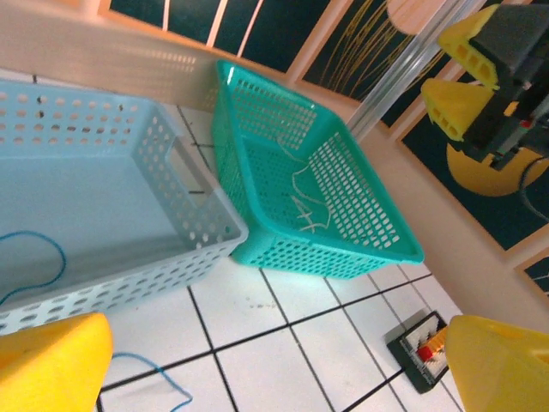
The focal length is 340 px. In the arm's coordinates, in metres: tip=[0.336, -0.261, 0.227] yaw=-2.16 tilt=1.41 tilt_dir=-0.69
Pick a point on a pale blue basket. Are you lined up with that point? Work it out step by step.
Pale blue basket: at (98, 166)
Where the gripper would land if it went straight down: below the image
Offset right in the image ≈ -0.114 m
Offset up in the image ≈ 0.277 m
Image right, in the arm's axes = (cos(yaw), sin(yaw)) = (cos(-2.16), sin(-2.16)) = (-0.556, -0.831)
Image up, in the arm's axes = (-sin(yaw), cos(yaw)) = (0.831, -0.556)
Move = offset right × image right + offset up × image up = -0.114 × (-0.556, -0.831) + 0.277 × (0.831, -0.556) = (0.294, -0.059) m
Target = tip + move = (0.336, -0.261) + (0.294, -0.059) = (0.630, -0.320) m
Distance to move = √(0.294² + (-0.059)²) = 0.300 m
Lined up (within 0.02 m)? 0.300 ≥ 0.02, so no
